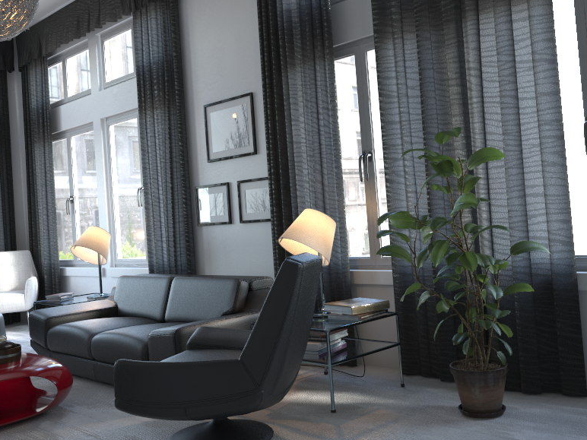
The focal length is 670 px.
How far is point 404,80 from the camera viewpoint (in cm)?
388

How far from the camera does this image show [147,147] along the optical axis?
5842 mm

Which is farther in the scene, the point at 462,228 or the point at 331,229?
the point at 331,229

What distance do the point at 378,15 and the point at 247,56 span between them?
1333mm

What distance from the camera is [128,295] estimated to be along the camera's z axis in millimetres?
5025

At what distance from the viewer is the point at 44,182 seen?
23.9 ft

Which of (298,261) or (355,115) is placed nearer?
(298,261)

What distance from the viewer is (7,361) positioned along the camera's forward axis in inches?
144

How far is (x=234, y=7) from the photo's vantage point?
201 inches

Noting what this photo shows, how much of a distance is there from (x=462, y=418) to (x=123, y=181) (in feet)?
14.1

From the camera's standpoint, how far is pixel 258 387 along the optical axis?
2.73 m

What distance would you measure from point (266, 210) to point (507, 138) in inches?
78.9

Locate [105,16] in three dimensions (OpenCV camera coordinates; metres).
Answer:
(-1.74, -1.89, 6.13)

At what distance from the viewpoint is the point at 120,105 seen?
20.8ft

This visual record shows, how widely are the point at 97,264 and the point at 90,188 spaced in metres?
1.42

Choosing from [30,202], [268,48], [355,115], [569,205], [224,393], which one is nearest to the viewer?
[224,393]

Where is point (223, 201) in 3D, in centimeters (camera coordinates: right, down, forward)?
(-55, -15, 529)

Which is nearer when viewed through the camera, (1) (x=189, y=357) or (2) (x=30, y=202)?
(1) (x=189, y=357)

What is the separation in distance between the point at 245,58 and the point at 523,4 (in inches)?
87.7

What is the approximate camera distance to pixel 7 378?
135 inches

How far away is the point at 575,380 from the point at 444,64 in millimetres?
1780

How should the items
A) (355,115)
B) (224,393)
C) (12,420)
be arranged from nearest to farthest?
(224,393) → (12,420) → (355,115)

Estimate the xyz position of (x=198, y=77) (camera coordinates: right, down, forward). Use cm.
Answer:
(-78, -116, 546)
